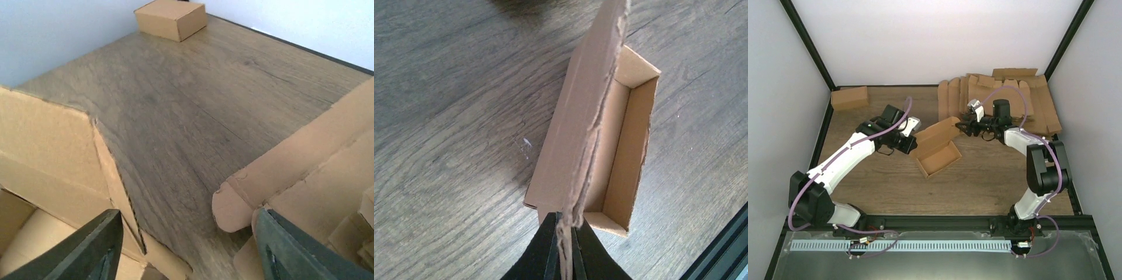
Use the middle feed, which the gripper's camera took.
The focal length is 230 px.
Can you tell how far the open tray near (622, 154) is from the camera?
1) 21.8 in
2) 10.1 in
2
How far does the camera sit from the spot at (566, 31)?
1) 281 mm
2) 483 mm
1
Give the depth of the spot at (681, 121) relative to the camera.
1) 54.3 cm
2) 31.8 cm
2
